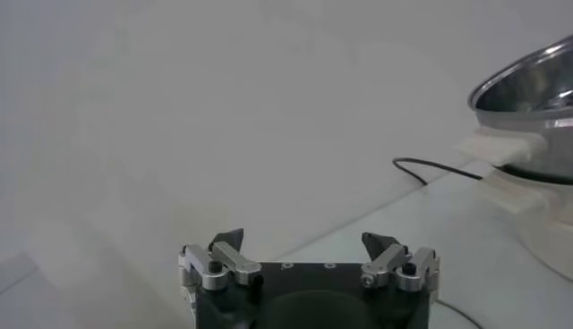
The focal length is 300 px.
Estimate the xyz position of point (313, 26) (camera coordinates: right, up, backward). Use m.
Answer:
(0.053, 0.279, -0.574)

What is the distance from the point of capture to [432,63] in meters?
0.627

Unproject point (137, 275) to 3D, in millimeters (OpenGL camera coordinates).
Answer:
(-324, -231, -637)

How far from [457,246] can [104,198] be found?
0.647m

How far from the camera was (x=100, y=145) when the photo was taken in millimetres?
565

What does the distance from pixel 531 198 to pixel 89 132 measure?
0.678 metres

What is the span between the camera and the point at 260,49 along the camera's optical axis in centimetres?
57.0

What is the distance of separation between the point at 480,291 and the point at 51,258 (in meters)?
0.757

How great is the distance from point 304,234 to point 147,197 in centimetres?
34.8

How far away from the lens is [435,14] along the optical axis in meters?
0.603

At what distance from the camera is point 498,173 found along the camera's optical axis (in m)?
0.330

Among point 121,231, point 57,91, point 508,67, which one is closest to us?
point 508,67

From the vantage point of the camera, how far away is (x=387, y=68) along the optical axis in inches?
24.20

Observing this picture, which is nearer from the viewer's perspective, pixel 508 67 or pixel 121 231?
pixel 508 67

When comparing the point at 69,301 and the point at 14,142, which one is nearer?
the point at 14,142

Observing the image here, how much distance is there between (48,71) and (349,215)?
65.7 cm

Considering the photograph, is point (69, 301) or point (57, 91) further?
point (69, 301)

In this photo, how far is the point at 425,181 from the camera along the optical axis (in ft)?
2.249

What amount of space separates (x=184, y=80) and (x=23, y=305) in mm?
474

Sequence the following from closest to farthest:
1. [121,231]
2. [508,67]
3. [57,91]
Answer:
1. [508,67]
2. [57,91]
3. [121,231]

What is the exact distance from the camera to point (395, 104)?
2.085 ft

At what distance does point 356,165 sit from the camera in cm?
65.6

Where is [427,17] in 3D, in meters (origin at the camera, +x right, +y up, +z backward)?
(0.290, 0.313, -0.602)
